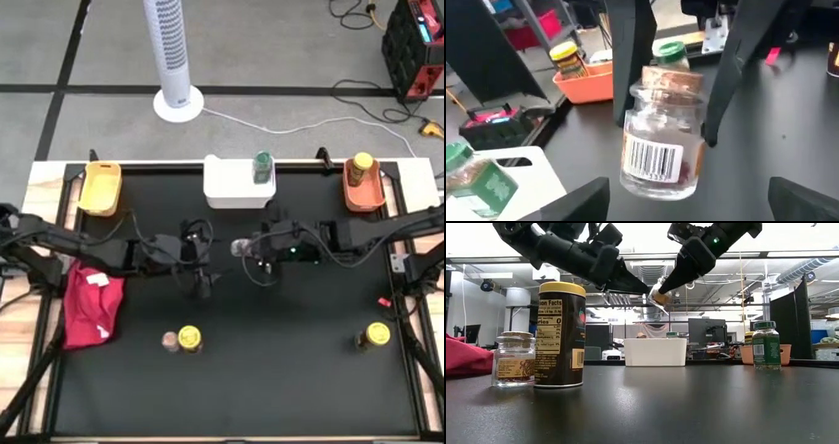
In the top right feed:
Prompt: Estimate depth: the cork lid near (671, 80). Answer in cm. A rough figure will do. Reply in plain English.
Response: From the lens, the cork lid near (671, 80) is about 11 centimetres away.

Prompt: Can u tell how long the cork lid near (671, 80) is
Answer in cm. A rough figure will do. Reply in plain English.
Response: A ruler laid along the cork lid near (671, 80) would read about 3 centimetres.

